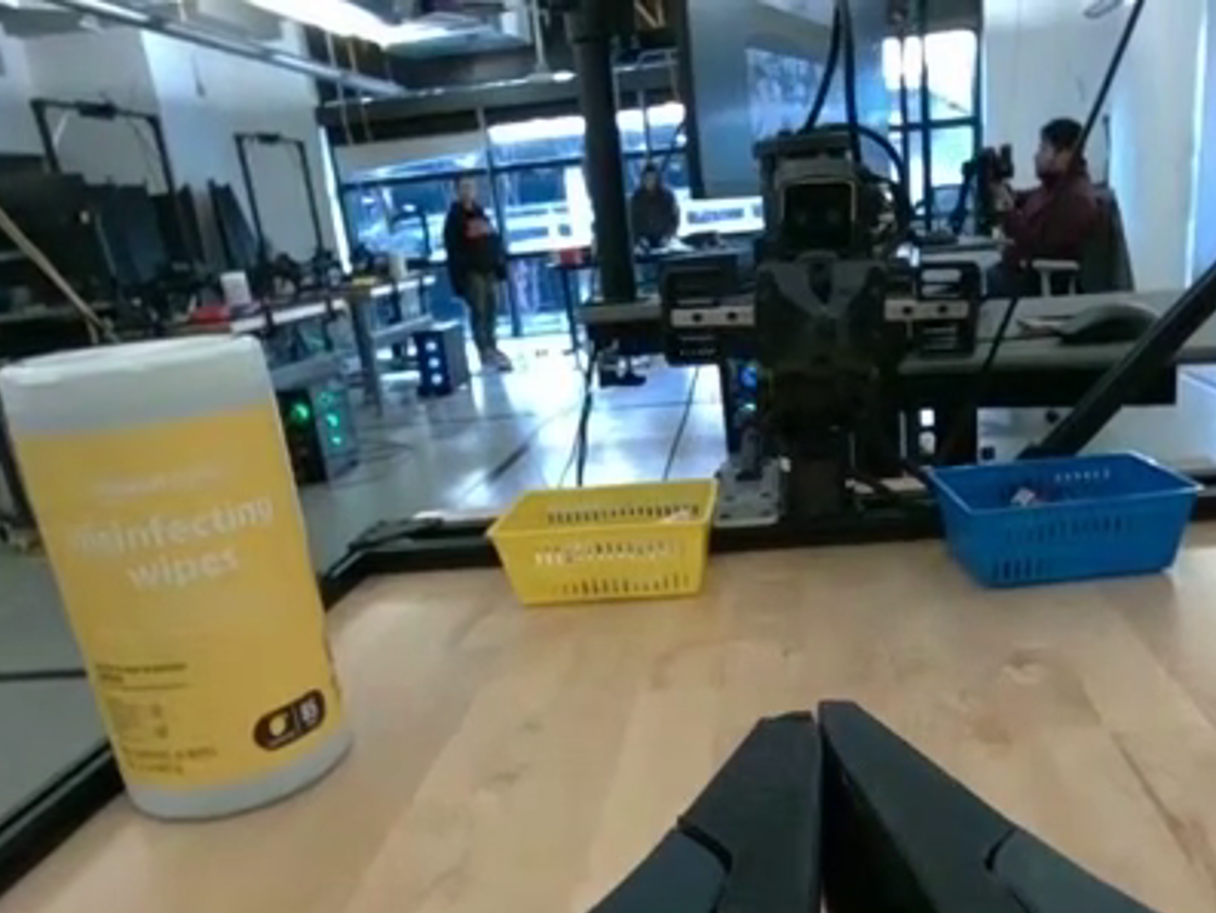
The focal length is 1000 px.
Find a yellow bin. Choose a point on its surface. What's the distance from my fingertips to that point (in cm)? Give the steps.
Where the fingertips would meet: pixel (807, 737), depth: about 11.0 cm
Yellow bin: pixel (601, 540), depth: about 67.3 cm
Ahead = object depth - fingertip depth = 67.3 - 11.0 = 56.3 cm
Right of the fingertips: about -8.7 cm
Down from the fingertips: about -3.5 cm
Distance = sqrt(ahead^2 + right^2 + down^2) = sqrt(56.3^2 + (-8.7)^2 + (-3.5)^2) = 57.1 cm
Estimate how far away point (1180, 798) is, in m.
0.408
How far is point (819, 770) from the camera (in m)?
0.088
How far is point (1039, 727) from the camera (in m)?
0.473
